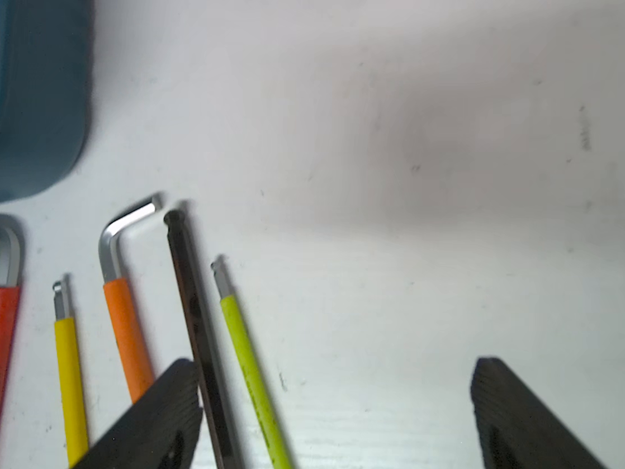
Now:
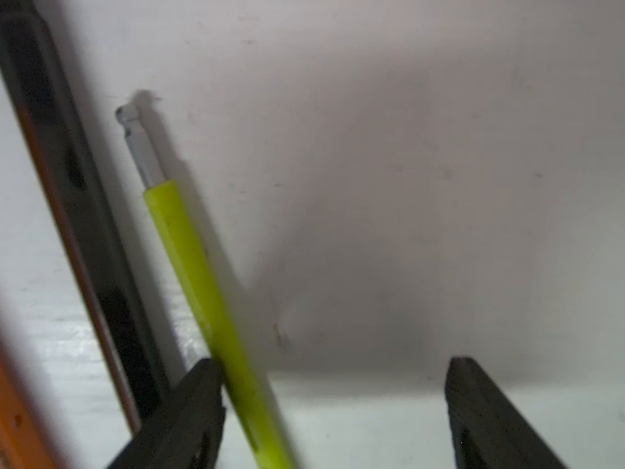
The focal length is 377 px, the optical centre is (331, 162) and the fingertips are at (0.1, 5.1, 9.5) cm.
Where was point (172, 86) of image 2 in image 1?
[233, 251]
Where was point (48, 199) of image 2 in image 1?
[183, 309]
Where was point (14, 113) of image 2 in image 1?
[173, 269]
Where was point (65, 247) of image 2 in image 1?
[187, 331]
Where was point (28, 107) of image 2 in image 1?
[179, 269]
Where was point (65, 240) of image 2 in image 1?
[188, 330]
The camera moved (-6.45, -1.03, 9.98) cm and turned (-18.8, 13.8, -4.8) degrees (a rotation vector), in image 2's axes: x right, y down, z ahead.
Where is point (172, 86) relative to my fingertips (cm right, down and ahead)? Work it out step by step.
Match in image 1: (233, 251)
Lens distortion: small
Corrected for the turn = (233, 251) rotated by (18.8, -13.8, 4.8) degrees = (127, 114)
Shift in x = 127 - 172 = -45 px
Pixels from centre = 127 - 331 = -204 px
Depth = (focal length * move right - pixels from centre * move ahead) / shift = (377 * (-6.45) - (-204) * 9.98) / (-45) = (-2431.65 - (-2035.92)) / (-45) = -395.73 / (-45) = 8.8 cm
Right of the camera ≈ -3.8 cm
Down from the camera ≈ -1.6 cm
From the fingertips = (right, down, depth) - fingertips = (-3.8, -1.6, 8.8) - (0.1, 5.1, 9.5) = (-3.9, -6.7, -0.7) cm
Would the fingertips close on that exact spot? no
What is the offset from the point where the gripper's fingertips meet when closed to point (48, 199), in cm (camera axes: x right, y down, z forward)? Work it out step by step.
Match in image 1: (183, 309)
Lens distortion: small, but non-square pixels can throw off triangulation
Estimated depth ≈ 8.6 cm
Right of the camera = (x - centre x) * depth / focal length = (48 - 331) * 8.6 / 377 = -6.5 cm
Down from the camera = (y - centre y) * depth / focal length = (199 - 162) * 8.6 / 377 = 0.8 cm
From the fingertips = (right, down, depth) - fingertips = (-6.5, 0.8, 8.6) - (0.1, 5.1, 9.5) = (-6.6, -4.3, -0.9) cm
Would the fingertips close on that exact spot? no
